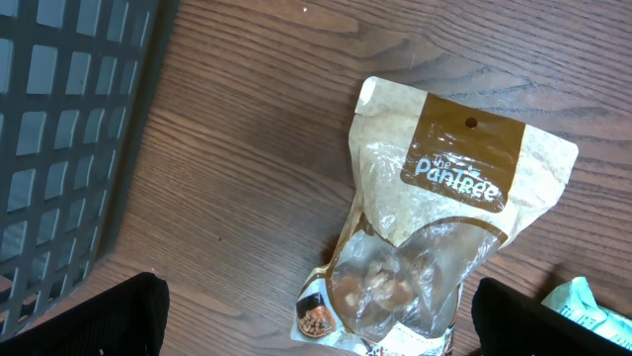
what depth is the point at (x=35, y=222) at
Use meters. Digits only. 0.202
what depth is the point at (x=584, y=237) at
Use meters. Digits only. 0.242
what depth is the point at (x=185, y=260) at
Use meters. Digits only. 0.320
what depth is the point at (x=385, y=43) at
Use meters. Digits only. 0.243
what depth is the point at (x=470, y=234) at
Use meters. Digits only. 0.219
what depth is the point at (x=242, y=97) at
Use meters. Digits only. 0.274
